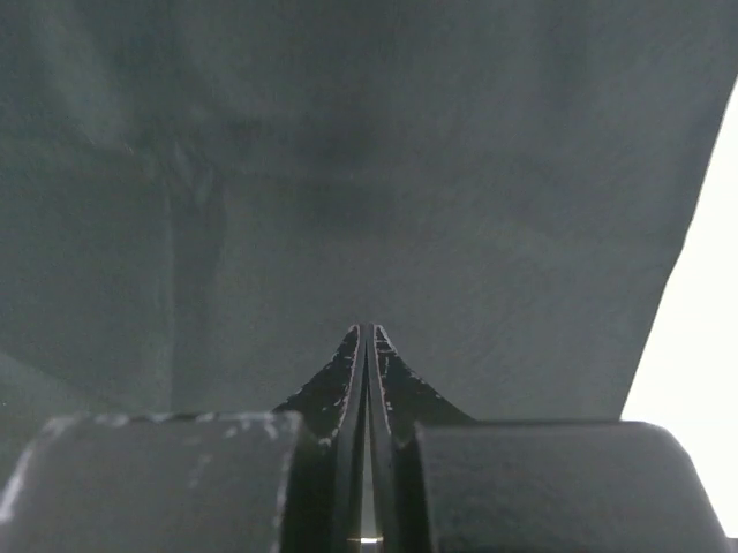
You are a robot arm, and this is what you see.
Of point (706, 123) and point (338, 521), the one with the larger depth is point (706, 123).
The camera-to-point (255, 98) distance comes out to 182 mm.
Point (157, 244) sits 207 mm from the camera.
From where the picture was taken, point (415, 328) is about 220 mm away.
